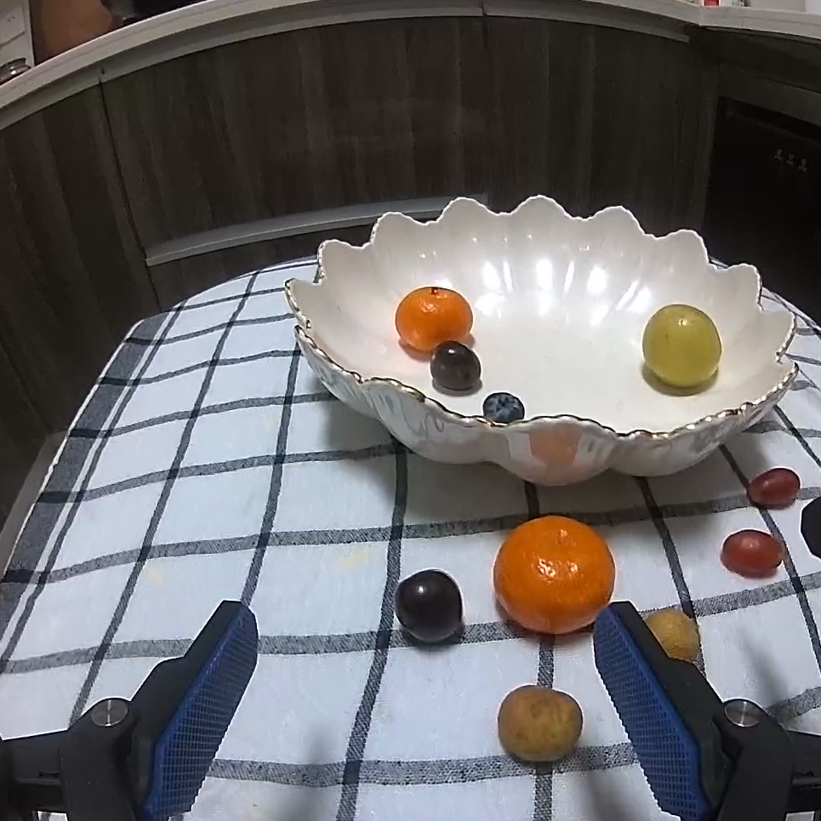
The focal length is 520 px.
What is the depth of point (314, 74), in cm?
58.9
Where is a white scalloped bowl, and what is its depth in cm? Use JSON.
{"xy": [543, 300], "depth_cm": 36.1}
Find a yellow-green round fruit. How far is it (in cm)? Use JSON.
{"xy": [681, 344], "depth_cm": 25.7}
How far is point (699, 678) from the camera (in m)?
0.081
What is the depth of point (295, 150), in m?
0.672
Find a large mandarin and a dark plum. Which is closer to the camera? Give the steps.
Large mandarin: pixel (553, 574), depth ≈ 17.0 cm
Dark plum: pixel (455, 366), depth ≈ 27.7 cm
Depths: 17.0 < 27.7
Closer: large mandarin
